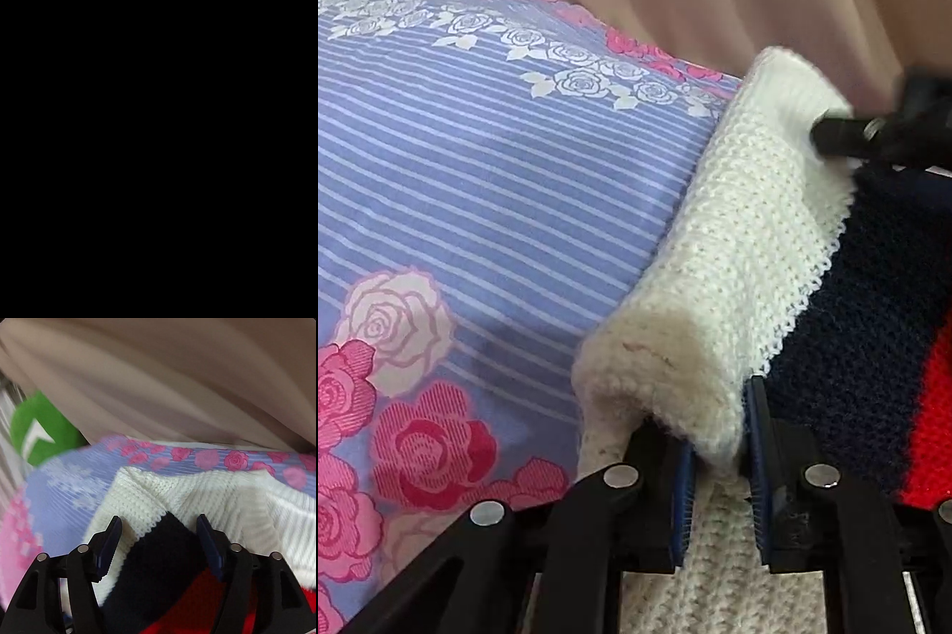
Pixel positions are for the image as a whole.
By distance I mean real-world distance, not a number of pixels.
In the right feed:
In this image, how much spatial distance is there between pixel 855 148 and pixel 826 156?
0.79 inches

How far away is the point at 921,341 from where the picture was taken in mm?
133

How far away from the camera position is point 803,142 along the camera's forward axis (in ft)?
0.50

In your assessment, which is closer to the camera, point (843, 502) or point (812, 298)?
point (843, 502)

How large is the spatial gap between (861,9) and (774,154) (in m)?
0.20

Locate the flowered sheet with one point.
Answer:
[385,187]

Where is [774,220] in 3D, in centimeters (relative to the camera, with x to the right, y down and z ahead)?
(4.5, -3.2, 13.7)

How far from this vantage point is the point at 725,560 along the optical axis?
0.10 m

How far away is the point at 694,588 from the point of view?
0.10 metres

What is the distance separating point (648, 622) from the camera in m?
0.10

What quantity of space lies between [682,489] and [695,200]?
0.10m

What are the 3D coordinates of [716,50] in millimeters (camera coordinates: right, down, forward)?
(57, -211, 301)

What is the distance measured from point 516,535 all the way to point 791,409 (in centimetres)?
8.3

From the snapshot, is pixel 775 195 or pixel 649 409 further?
pixel 775 195

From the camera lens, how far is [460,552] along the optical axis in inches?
2.49

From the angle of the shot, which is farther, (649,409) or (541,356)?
(541,356)

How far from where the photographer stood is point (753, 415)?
0.325 ft

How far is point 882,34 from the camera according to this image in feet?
0.75
